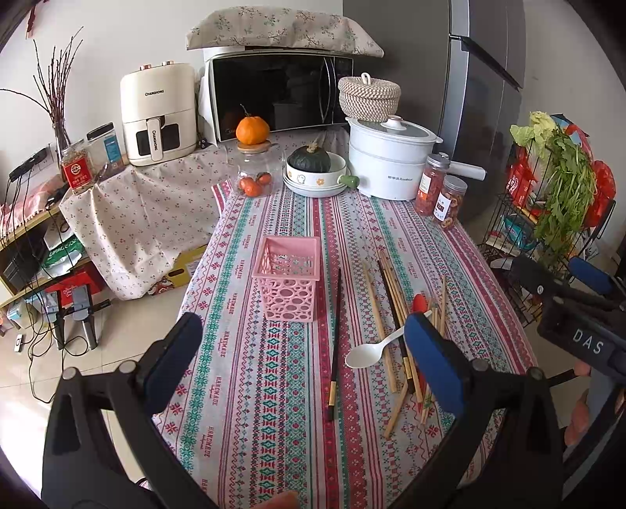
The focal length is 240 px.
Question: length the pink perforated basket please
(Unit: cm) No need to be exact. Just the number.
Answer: 12

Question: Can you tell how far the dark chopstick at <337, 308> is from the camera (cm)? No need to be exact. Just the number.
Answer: 34

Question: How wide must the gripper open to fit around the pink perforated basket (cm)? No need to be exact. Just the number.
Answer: 7

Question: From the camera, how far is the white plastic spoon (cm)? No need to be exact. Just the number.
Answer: 28

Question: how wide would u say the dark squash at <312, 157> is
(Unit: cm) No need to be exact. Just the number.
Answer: 10

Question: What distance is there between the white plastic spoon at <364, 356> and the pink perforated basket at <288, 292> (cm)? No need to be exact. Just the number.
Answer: 13

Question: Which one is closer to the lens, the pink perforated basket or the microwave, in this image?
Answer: pink perforated basket

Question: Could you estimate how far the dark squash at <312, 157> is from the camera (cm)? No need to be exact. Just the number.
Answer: 53

